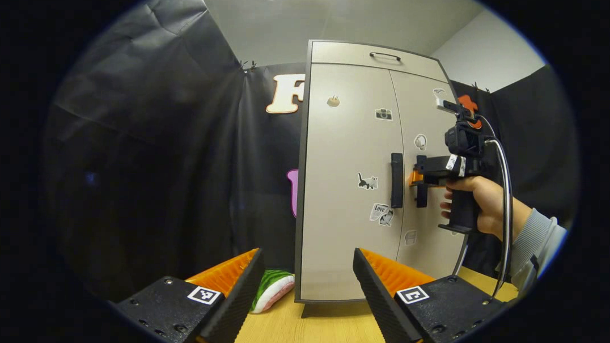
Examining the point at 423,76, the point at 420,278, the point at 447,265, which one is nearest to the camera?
the point at 420,278

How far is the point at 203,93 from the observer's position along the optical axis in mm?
615

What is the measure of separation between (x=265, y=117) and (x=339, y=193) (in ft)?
2.439

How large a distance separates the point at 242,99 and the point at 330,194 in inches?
36.19

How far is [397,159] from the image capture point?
395 millimetres

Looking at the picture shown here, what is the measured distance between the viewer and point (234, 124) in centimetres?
96.4

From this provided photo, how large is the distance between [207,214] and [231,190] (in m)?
0.255

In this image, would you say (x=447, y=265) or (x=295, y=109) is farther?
(x=295, y=109)

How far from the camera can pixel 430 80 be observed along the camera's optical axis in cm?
45.3

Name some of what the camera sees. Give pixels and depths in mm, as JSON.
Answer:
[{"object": "cabinet", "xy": [338, 191], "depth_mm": 434}]

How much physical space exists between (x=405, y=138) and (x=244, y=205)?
2.759 ft

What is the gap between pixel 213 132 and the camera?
2.485 ft

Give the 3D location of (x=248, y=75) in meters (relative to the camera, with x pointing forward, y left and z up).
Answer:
(1.021, 0.389, 0.732)

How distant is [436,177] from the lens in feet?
0.829

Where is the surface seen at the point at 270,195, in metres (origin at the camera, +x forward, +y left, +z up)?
(0.933, 0.184, -0.146)

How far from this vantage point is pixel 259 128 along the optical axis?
965 millimetres

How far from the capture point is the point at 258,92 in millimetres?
996

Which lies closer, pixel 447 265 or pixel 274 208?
pixel 447 265
